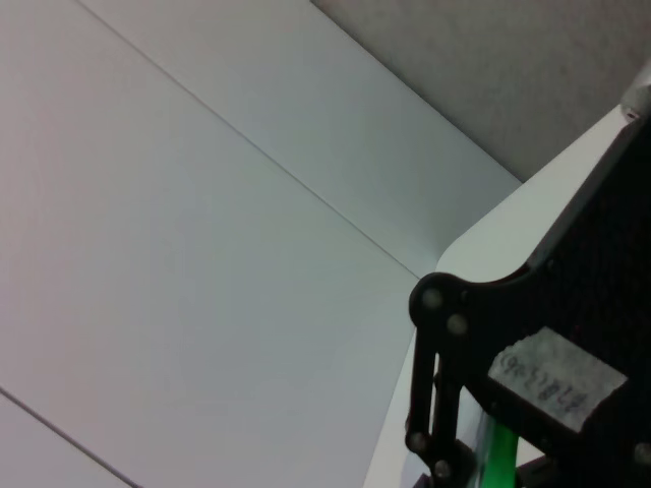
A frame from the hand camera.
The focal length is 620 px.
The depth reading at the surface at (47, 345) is 46 centimetres.
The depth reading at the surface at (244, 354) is 56 centimetres.
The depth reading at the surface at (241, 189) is 67 centimetres.
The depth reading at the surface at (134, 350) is 50 centimetres.
